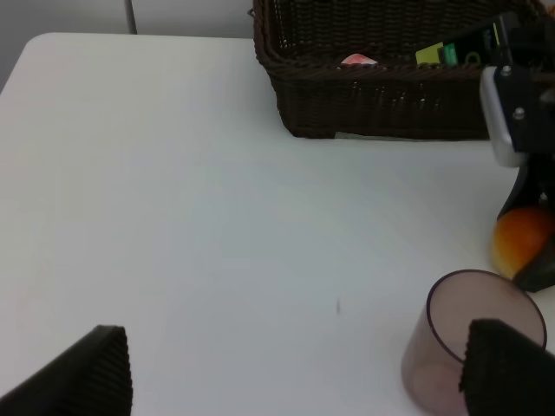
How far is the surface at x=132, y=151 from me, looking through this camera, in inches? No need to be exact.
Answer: 20 inches
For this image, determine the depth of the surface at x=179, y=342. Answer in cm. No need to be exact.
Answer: 39 centimetres
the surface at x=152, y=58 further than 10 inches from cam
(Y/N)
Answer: Y
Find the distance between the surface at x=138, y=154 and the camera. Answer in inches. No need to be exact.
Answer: 20 inches
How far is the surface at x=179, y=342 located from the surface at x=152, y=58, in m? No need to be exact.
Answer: 0.36 metres
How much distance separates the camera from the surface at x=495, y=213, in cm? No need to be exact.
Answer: 49 centimetres
